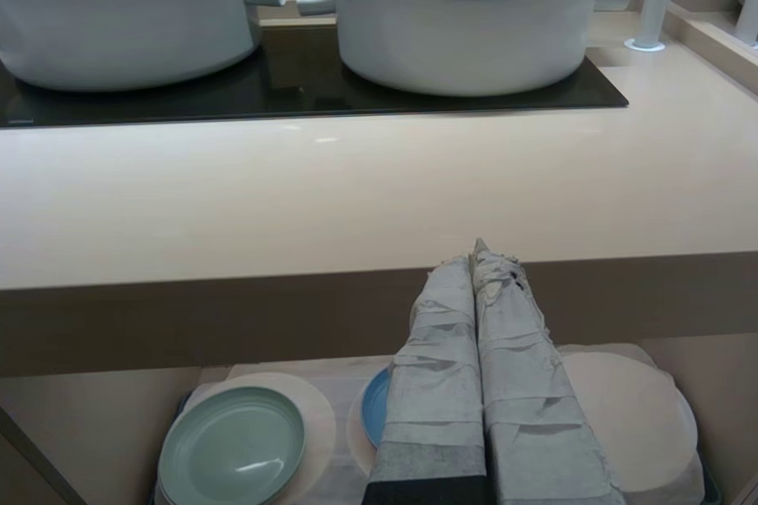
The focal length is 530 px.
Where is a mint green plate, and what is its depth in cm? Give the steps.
Pixel: (234, 445)
Opposite edges: (160, 453), (302, 453)
Span in the image = 302 - 160 = 142 px
Actual span ≈ 18.8 cm
Depth = focal length * actual span / span in the image = 530 * 18.8 / 142 = 70.2 cm
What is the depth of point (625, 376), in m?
0.818
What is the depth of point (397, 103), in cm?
59.1
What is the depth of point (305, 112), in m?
0.569
